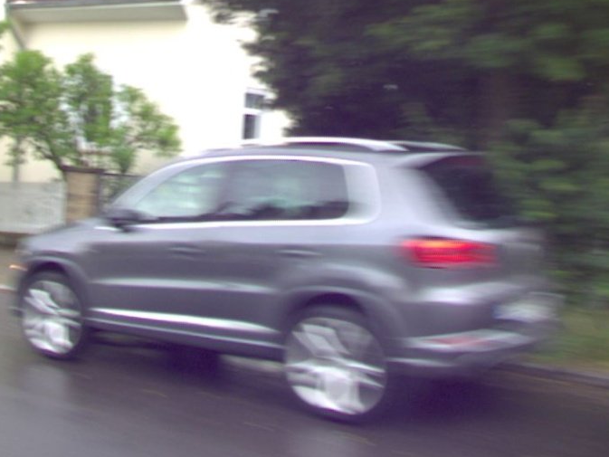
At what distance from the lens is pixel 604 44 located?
22.8ft

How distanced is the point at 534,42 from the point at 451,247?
99.2 inches

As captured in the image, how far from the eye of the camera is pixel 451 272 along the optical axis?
5.11 metres

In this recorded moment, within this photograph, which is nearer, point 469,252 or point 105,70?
point 469,252

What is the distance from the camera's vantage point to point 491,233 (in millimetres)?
5231

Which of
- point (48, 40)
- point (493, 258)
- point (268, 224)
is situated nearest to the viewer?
point (493, 258)

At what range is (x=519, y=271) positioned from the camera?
5.38 metres

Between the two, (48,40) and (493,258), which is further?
(48,40)

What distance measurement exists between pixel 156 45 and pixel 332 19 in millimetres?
11330

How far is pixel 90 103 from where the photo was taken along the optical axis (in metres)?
16.8

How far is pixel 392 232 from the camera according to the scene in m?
5.35

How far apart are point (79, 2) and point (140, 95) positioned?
3.66 metres

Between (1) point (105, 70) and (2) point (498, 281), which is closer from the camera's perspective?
(2) point (498, 281)

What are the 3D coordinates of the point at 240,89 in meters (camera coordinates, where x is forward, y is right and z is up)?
(20.19, -1.47, 3.06)

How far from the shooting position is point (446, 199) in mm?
5303

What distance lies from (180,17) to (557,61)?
12425 mm

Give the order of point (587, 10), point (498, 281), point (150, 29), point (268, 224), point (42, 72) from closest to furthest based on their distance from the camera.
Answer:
point (498, 281) → point (268, 224) → point (587, 10) → point (42, 72) → point (150, 29)

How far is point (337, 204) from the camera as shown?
18.1 ft

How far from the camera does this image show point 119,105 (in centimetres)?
1926

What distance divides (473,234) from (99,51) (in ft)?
52.0

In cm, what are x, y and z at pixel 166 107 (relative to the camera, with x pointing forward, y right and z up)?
(1871, -292, 248)

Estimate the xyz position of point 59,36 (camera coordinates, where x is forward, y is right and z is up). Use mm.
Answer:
(20215, -5676, 4298)

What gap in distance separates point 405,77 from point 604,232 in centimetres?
497
